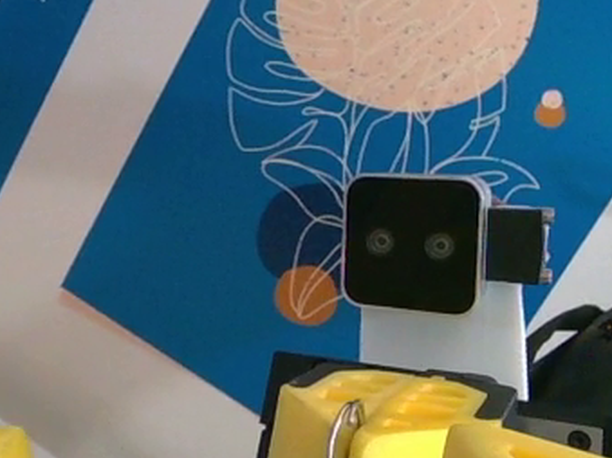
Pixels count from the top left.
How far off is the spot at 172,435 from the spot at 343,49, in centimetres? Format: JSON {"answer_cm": 43.1}
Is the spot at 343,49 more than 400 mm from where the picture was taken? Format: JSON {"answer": true}
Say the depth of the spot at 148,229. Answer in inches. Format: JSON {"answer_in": 28.5}
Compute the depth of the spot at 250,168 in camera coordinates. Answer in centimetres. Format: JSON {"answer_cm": 70.3}
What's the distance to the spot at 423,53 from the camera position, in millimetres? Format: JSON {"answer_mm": 671}
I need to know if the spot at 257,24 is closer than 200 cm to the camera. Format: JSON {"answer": true}
